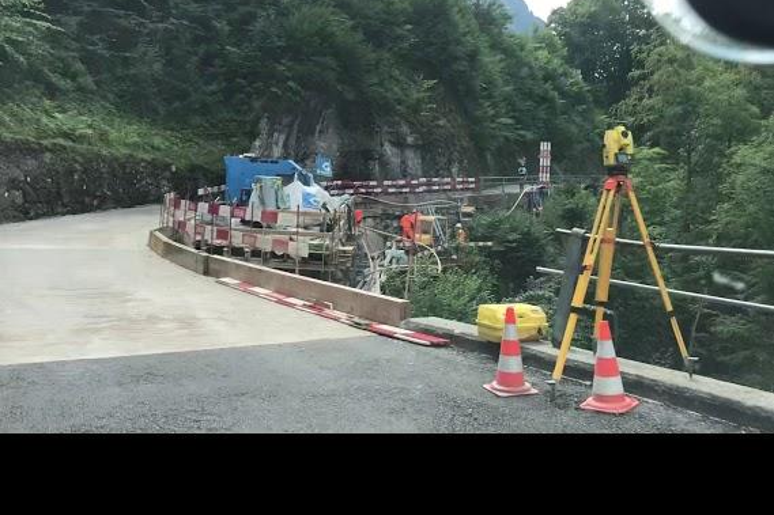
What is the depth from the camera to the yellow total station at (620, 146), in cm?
543.4
